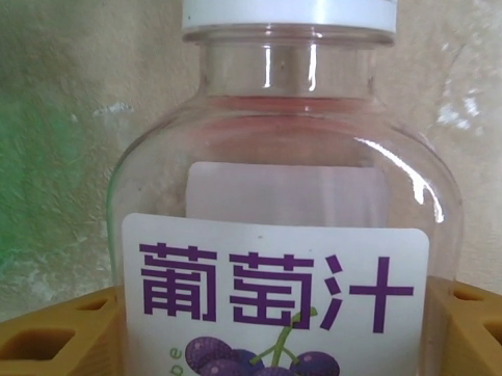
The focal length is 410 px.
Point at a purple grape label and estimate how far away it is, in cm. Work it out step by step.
Location: (247, 314)
Edges: (127, 307), (421, 317)
Size in the image = sqrt((421 - 127)^2 + (317 - 307)^2) = 294 px
Actual size ≈ 5.1 cm
Distance = focal length * actual size / size in the image = 410 * 5.1 / 294 = 7.1 cm
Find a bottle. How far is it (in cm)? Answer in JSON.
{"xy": [282, 218], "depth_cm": 6.3}
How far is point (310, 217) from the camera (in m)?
0.063
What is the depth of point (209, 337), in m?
0.067
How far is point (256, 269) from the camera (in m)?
0.064
